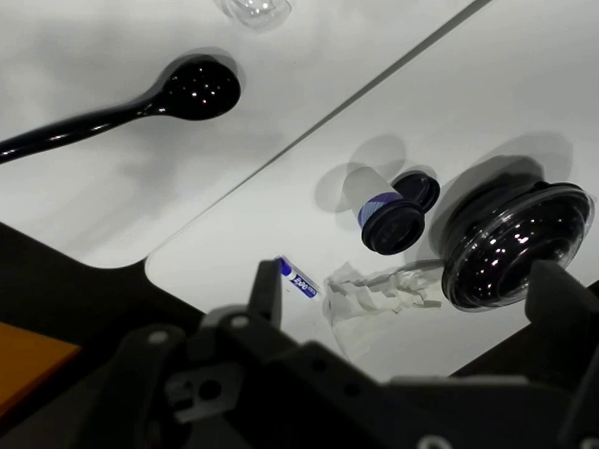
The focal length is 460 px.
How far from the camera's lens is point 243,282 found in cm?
66.7

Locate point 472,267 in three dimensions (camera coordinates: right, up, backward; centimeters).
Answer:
(25.9, -6.5, -67.7)

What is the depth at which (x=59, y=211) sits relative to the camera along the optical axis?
1.579 feet

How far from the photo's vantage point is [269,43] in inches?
17.50

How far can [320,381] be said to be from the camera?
8.7cm

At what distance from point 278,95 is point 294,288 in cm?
33.2

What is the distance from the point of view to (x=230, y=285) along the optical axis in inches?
26.04

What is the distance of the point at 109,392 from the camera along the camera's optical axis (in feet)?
0.302

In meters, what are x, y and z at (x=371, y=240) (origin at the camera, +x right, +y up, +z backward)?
(0.086, -0.019, -0.542)

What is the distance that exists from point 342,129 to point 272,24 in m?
0.156

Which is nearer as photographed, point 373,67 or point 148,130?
point 148,130

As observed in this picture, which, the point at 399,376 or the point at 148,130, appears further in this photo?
the point at 399,376

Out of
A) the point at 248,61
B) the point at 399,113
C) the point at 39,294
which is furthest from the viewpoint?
the point at 39,294

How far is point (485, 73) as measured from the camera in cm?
57.0

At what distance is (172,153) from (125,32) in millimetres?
127

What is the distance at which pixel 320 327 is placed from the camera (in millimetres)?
823

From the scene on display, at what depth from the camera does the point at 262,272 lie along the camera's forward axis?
0.147 meters

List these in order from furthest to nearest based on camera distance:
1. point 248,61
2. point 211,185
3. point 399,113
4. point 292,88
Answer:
point 399,113 → point 211,185 → point 292,88 → point 248,61

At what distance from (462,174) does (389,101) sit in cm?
21.2

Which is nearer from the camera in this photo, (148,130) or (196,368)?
(196,368)

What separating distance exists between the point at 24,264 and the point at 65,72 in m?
1.215

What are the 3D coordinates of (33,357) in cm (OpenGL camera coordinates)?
(-94.6, -47.5, -166.9)

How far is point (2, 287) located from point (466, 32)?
4.845 ft
